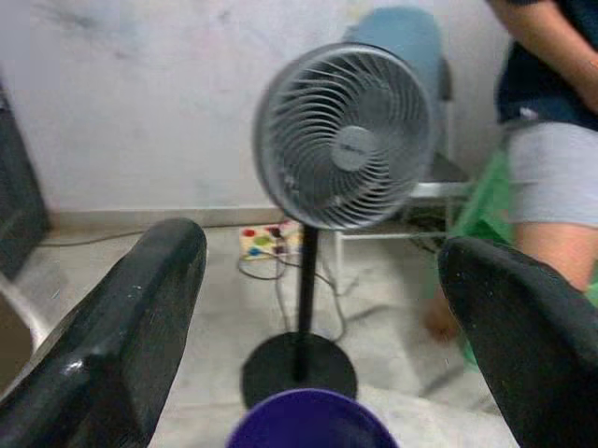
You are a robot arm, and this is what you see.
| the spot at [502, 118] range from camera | 87.4 centimeters. |
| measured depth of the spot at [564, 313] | 6.2 centimeters. |
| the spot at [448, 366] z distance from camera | 103.8 centimeters. |
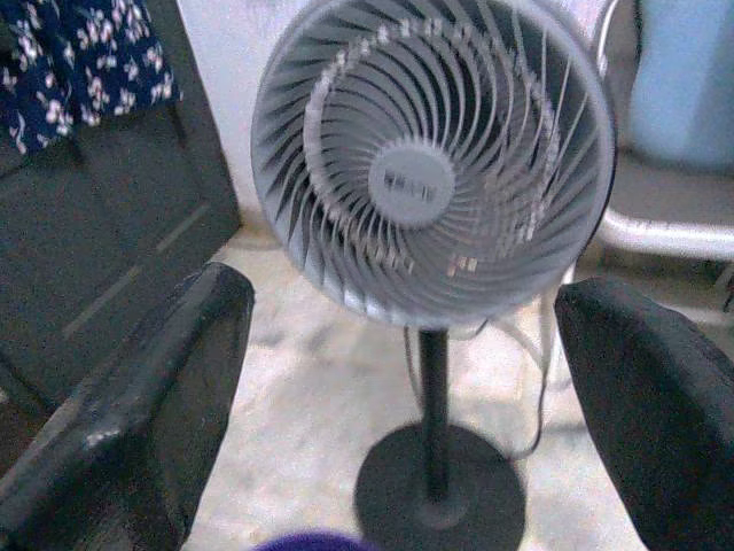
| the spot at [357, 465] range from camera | 87.9 centimeters. |
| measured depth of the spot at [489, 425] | 91.2 centimeters. |
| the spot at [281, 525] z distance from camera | 81.6 centimeters. |
